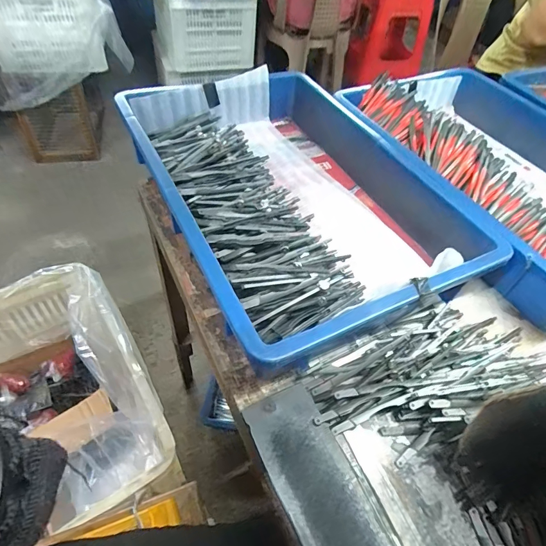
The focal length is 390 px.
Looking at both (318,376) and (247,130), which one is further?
(247,130)

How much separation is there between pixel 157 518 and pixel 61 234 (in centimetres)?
102.2

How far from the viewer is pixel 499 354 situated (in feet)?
1.11

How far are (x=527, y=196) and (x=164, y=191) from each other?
1.352 feet

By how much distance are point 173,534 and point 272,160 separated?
0.46 metres

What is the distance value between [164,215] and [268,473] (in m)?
0.31

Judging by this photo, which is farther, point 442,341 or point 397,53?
point 397,53

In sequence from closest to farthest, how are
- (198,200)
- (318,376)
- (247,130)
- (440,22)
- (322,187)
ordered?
(318,376) → (198,200) → (322,187) → (247,130) → (440,22)

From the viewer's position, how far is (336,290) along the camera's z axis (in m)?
0.33

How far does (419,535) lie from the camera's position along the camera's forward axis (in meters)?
0.28

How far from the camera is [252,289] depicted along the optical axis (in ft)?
1.09

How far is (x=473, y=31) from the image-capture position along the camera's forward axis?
123.0cm

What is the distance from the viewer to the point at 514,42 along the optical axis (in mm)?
983

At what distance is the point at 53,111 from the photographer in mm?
1195

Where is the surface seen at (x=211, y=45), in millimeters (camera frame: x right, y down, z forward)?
(-216, -793, 1349)

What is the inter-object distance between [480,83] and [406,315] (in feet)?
1.53

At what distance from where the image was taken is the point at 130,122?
452 mm

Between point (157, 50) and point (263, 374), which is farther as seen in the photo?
point (157, 50)

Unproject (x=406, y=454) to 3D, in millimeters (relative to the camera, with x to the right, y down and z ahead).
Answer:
(109, 148, 315)

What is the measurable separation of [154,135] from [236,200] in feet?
0.58

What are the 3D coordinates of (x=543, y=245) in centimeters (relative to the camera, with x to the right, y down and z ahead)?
(30.1, -3.1, 43.0)

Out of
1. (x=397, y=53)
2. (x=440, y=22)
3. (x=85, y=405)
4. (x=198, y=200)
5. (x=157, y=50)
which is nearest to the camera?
(x=198, y=200)

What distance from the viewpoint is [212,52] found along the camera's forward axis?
1.37 metres
